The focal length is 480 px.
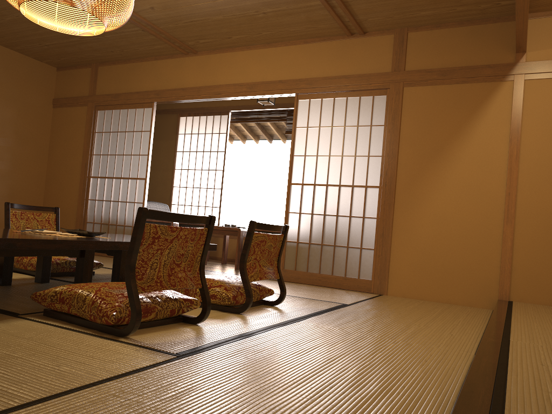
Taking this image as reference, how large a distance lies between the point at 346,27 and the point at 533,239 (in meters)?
2.54

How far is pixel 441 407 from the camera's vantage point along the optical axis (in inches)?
57.4

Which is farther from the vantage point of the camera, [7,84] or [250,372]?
[7,84]

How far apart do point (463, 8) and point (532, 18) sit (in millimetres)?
574

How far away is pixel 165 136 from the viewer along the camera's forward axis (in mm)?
7871

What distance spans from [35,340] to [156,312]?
53 centimetres

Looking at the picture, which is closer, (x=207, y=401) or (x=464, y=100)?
(x=207, y=401)

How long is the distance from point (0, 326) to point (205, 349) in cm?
87

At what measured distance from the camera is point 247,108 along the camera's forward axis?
7165 mm

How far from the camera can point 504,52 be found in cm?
408

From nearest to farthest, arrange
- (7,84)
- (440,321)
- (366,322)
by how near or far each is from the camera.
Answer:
(366,322) → (440,321) → (7,84)

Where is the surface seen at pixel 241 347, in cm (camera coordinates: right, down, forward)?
(-14, 54, 198)

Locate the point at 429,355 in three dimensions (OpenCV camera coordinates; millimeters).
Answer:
(685, 621, 2134)

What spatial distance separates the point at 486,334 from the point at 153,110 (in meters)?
4.72

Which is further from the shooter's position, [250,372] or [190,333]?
[190,333]

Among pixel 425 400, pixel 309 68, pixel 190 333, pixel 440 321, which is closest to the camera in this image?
pixel 425 400

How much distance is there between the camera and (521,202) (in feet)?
12.9

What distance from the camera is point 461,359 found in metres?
2.11

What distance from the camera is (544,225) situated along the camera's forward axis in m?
3.86

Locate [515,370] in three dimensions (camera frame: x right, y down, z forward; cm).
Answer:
(81, 52, 162)

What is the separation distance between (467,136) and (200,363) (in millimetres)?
3361

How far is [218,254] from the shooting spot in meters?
7.23

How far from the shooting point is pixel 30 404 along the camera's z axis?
1216 mm
